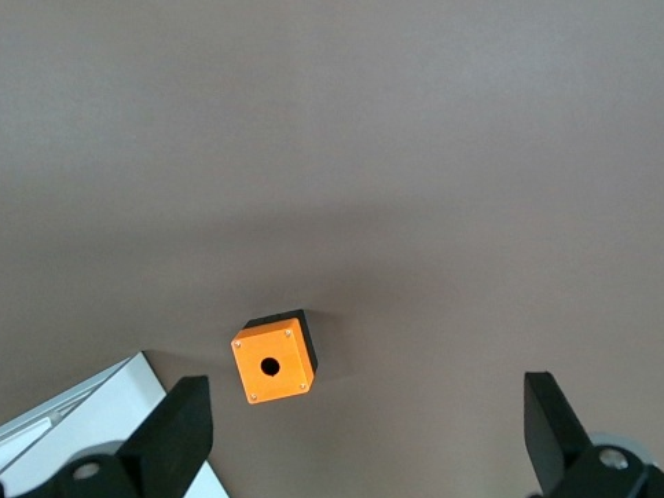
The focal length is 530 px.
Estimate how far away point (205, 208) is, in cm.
63.5
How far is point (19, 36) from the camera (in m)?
0.614
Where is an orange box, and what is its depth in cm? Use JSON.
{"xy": [272, 348], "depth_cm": 59.0}
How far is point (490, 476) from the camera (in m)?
0.672
